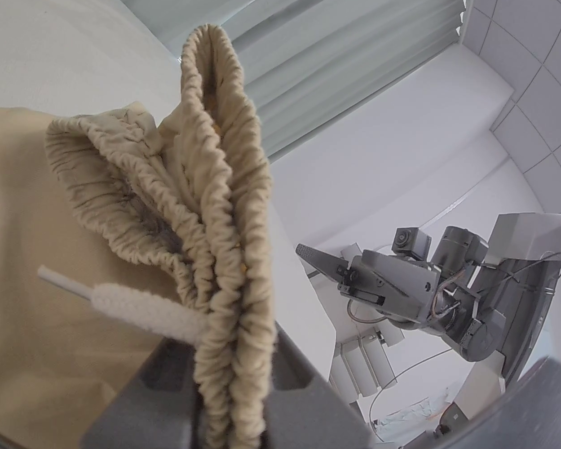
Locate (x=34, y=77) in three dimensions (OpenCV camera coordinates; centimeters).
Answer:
(-25.1, -14.6, 12.2)

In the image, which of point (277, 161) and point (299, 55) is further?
point (277, 161)

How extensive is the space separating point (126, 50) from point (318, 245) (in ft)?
6.975

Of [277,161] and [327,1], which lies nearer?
[327,1]

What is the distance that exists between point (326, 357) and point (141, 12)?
1.528 meters

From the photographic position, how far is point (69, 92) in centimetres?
17.1

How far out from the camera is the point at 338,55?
138.6 cm

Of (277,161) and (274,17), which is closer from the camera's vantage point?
(274,17)

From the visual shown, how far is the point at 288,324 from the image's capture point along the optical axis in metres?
0.510

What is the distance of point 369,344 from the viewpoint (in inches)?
80.91

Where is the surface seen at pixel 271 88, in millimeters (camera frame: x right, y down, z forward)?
(-30, -916, 1423)

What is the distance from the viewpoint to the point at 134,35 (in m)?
0.472

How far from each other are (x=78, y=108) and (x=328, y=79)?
1.788 m

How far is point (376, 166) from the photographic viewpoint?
2.052 m

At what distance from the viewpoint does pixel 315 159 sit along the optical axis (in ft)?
6.926

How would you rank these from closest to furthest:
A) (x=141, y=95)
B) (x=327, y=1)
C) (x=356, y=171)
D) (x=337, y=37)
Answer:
(x=141, y=95), (x=327, y=1), (x=337, y=37), (x=356, y=171)

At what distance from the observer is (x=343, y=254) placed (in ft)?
7.536

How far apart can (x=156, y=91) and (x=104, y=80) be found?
21.6cm

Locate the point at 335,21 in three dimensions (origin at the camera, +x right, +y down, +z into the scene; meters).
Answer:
(0.413, -1.189, 1.104)

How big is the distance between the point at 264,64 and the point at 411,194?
5.964ft

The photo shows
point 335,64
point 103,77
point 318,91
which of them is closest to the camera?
point 103,77

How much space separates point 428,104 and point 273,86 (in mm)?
1574

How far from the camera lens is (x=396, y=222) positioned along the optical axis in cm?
227.5
